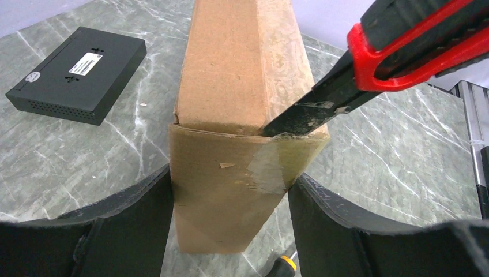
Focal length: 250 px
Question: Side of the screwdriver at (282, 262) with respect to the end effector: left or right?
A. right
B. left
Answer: A. right

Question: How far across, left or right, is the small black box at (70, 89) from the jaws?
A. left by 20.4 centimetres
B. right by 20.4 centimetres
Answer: A. left by 20.4 centimetres

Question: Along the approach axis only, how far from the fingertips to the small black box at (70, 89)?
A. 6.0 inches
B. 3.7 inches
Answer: A. 6.0 inches

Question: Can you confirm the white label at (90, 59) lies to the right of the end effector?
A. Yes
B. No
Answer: B. No

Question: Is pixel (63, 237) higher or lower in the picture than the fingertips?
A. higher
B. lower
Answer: B. lower

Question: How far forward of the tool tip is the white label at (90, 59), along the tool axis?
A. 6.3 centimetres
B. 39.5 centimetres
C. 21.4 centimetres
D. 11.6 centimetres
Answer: C. 21.4 centimetres

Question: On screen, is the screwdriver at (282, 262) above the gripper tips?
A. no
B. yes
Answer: A. no

